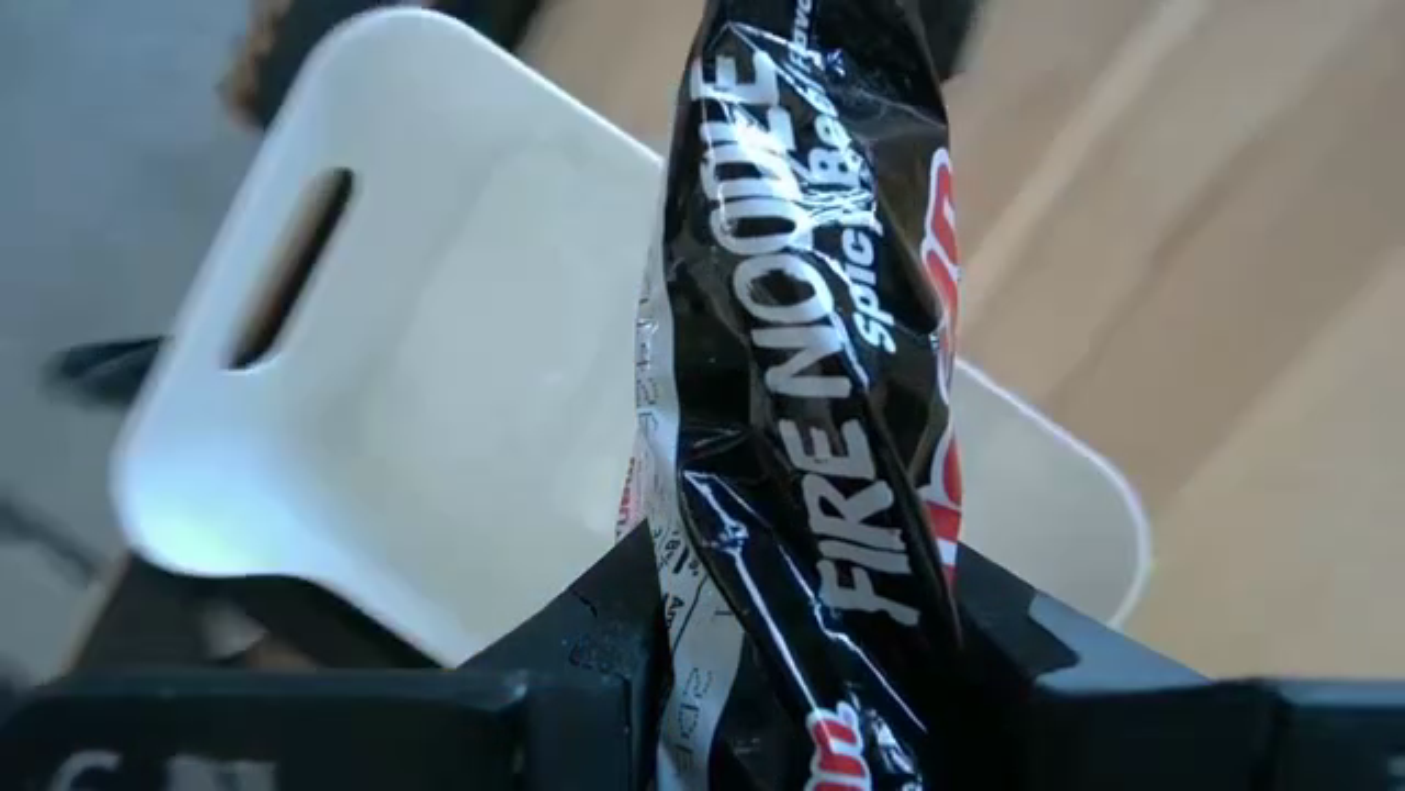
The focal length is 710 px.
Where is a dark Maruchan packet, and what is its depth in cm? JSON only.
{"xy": [797, 473], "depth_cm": 6.6}
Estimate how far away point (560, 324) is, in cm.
22.5
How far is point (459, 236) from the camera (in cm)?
22.4
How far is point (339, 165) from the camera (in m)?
0.22
